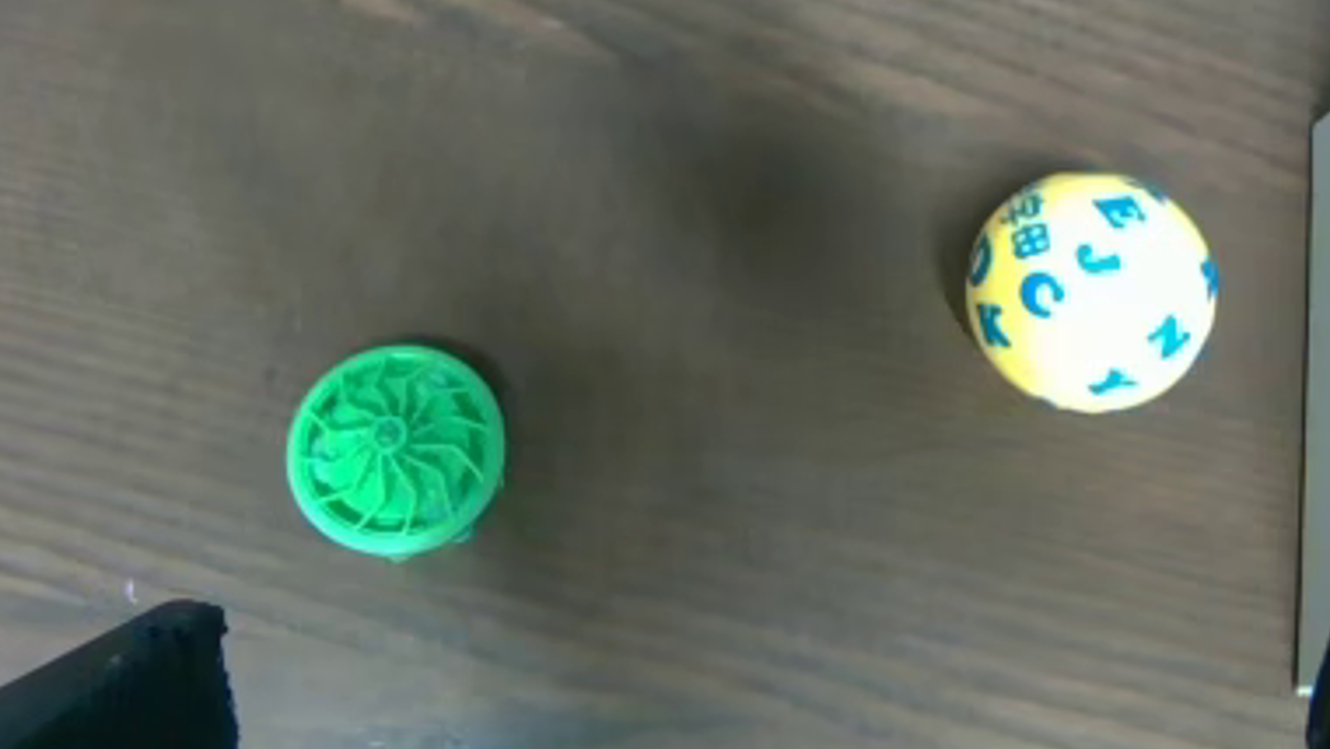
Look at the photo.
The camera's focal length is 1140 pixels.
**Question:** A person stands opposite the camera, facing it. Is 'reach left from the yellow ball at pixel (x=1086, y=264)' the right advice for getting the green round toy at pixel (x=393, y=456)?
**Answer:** no

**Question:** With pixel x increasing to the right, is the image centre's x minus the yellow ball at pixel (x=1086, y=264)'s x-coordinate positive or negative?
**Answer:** negative

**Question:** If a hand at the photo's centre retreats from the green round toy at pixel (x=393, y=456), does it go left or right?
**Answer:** right

